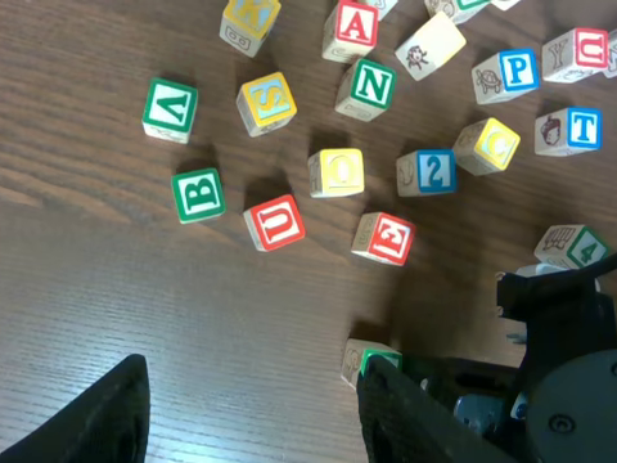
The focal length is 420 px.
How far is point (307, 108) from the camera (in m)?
0.310
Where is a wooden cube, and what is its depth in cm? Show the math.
Position in the image: (435, 43)
Endpoints: (416, 30), (444, 63)
Apparent size = √((444 − 416)² + (63 − 30)²) = 43 px
True size ≈ 3.0 cm
Distance from the camera = focal length × true size ÷ apparent size = 420 × 3.0 ÷ 43 = 29.3 cm
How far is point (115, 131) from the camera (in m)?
0.287
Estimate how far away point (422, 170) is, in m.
0.292
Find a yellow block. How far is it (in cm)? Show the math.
Position in the image: (498, 143)
Endpoints: (488, 161), (506, 127)
Apparent size = √((506 − 488)² + (161 − 127)²) = 38 px
True size ≈ 2.9 cm
Distance from the camera = focal length × true size ÷ apparent size = 420 × 2.9 ÷ 38 = 32.1 cm
